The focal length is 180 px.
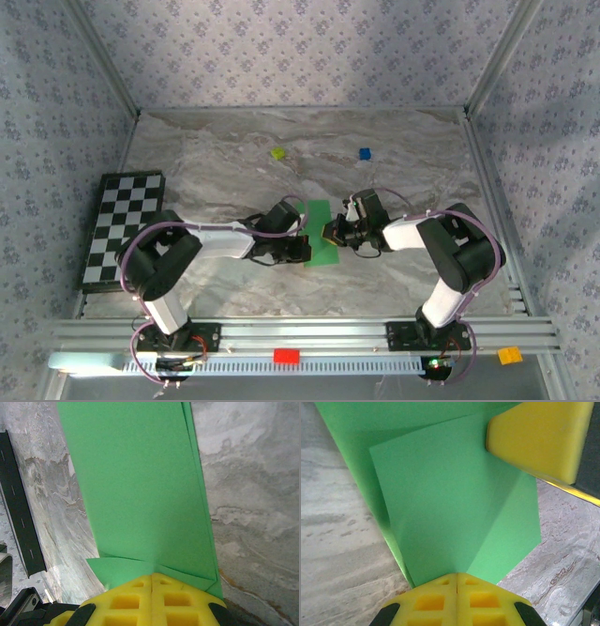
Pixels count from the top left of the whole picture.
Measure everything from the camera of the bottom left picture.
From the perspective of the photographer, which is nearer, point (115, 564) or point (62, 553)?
point (115, 564)

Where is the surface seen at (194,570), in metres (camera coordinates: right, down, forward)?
(0.018, 0.022, 0.073)

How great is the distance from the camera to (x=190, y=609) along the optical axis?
0.060 meters

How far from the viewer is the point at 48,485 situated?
9.25 inches

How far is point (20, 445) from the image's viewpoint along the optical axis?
0.326m

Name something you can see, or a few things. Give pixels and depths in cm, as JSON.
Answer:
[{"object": "paper", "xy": [140, 481], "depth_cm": 8.5}]

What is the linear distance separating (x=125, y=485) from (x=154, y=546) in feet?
0.114

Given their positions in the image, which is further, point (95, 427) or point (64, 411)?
point (64, 411)

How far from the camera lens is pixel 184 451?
63mm

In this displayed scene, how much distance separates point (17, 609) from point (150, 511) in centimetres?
14.7

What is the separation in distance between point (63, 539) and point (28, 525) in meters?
0.275

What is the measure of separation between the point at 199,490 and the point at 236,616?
1.82 inches

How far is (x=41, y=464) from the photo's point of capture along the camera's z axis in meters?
0.234

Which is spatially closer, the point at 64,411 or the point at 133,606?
the point at 133,606

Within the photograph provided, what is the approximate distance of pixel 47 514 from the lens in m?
0.284

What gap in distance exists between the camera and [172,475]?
0.070 m

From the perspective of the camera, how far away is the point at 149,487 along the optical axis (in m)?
0.081

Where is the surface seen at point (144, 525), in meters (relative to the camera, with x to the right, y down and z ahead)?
(-0.003, 0.006, 0.091)
